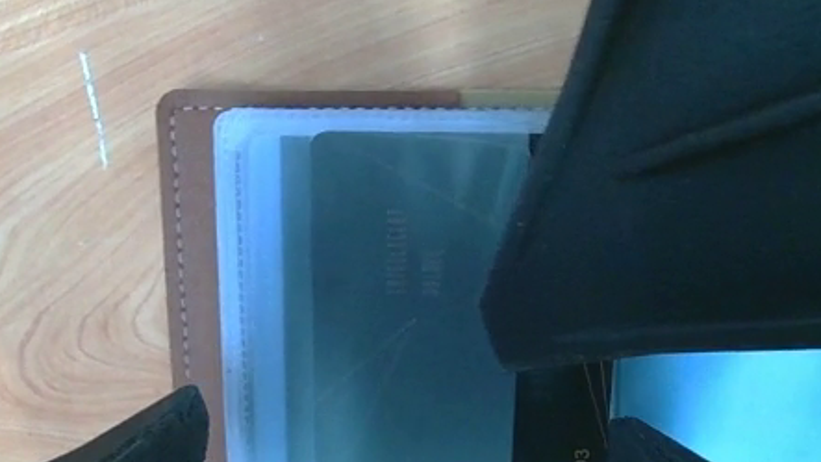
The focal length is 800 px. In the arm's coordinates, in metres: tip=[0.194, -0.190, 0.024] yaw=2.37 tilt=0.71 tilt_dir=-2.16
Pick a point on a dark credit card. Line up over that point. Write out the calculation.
Dark credit card: at (388, 308)
Where the gripper would land: (404, 434)
Gap right in the image ≈ -0.002 m
Gap up in the image ≈ 0.024 m
Image right, in the arm's axes = (cos(yaw), sin(yaw)) = (cos(2.37), sin(2.37)) = (-0.717, 0.697)
Image up, in the arm's axes = (-sin(yaw), cos(yaw)) = (-0.697, -0.717)
Move = gap right · image right + gap up · image up = -0.002 · (-0.717, 0.697) + 0.024 · (-0.697, -0.717) = (-0.015, -0.019) m
New position = tip + move = (0.194, -0.190) + (-0.015, -0.019) = (0.179, -0.209) m
Length of the move = √((-0.015)² + (-0.019)²) = 0.024 m
Already lined up (within 0.02 m)? 0.024 ≥ 0.02, so no
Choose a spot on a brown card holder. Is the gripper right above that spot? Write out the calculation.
Brown card holder: at (188, 253)
Where the gripper would land: (404, 434)
Gap right in the image ≈ -0.044 m
Gap up in the image ≈ 0.032 m
Image right, in the arm's axes = (cos(yaw), sin(yaw)) = (cos(2.37), sin(2.37)) = (-0.717, 0.697)
Image up, in the arm's axes = (-sin(yaw), cos(yaw)) = (-0.697, -0.717)
Move = gap right · image right + gap up · image up = -0.044 · (-0.717, 0.697) + 0.032 · (-0.697, -0.717) = (0.009, -0.054) m
New position = tip + move = (0.194, -0.190) + (0.009, -0.054) = (0.203, -0.244) m
Length of the move = √(0.009² + (-0.054)²) = 0.055 m
Lined up (within 0.02 m)? 0.055 ≥ 0.02, so no
